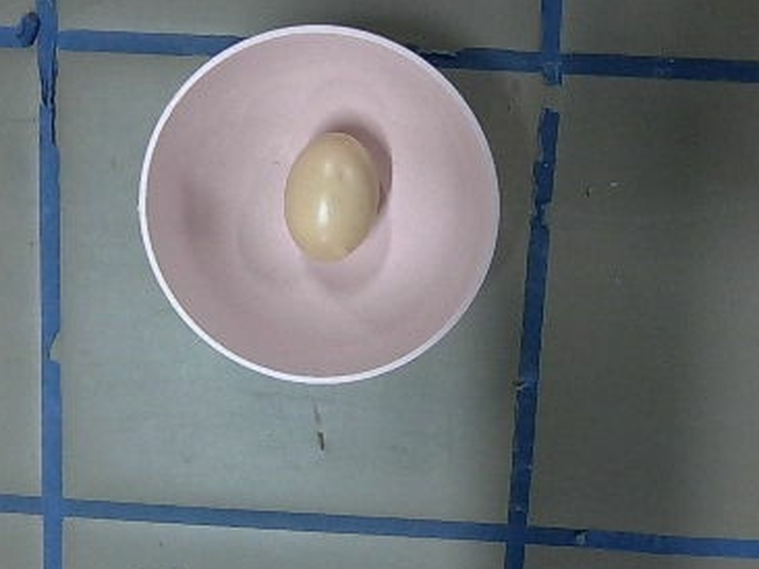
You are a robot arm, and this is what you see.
The width across the pink bowl at (x=297, y=318) works out to 14.8 cm.
Side to side, the width of the egg at (x=334, y=194) is about 4.3 cm.
The range from the camera to the egg at (x=334, y=194) is 42.6 cm.
The pink bowl at (x=297, y=318) sits 44.9 cm from the camera.
